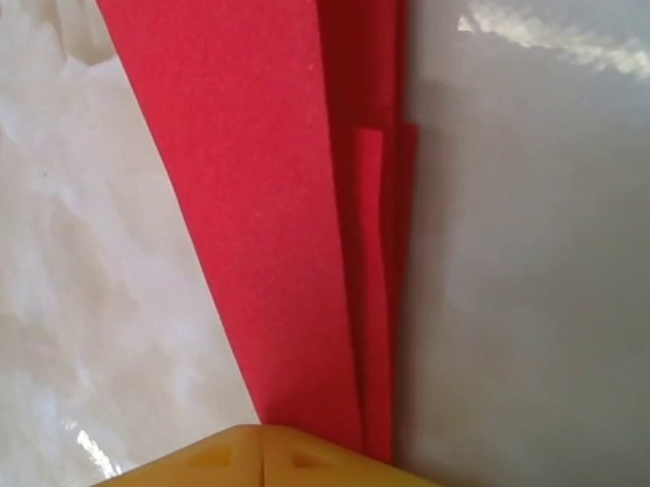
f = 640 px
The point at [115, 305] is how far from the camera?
0.115 m
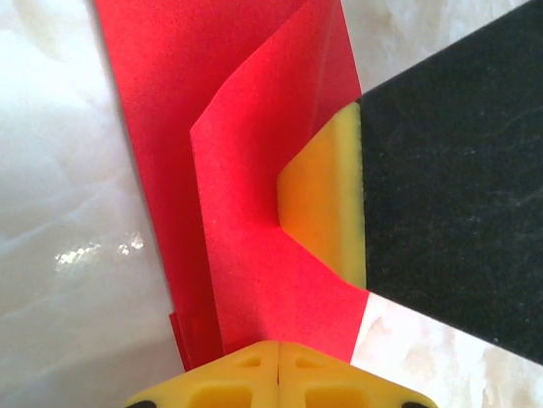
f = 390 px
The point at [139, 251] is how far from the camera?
0.096 m
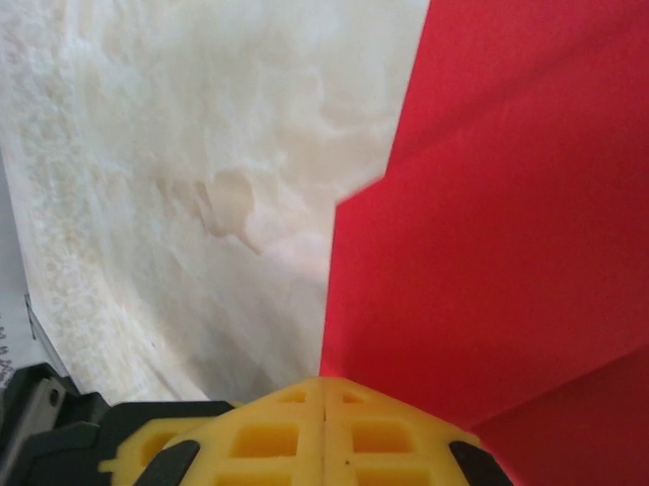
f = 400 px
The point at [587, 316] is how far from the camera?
0.066 m
